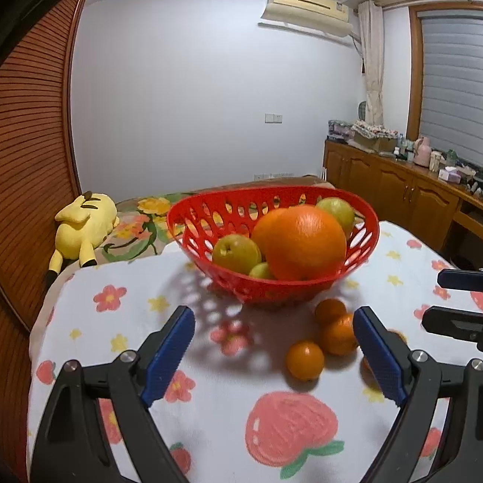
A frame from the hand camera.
Question: From the camera's angle, does the yellow plush toy head right if it's pushed at the large orange at (306, 243)?
(A) no (B) yes
Answer: B

Question: If this photo were flipped left-to-right, would the yellow plush toy appear to the right or left of the large orange at (306, 243)?
(A) left (B) right
Answer: B

Question: Suppose the large orange at (306, 243) and the yellow plush toy were shifted, keeping their distances from the camera, so it looked straight through both. Which would be at the back, the yellow plush toy or the large orange at (306, 243)?
(A) the large orange (B) the yellow plush toy
Answer: B

Question: With x increasing rightward, is the step dx from the image centre to the cluttered wooden sideboard at (405, 195) positive?
(A) yes (B) no
Answer: A

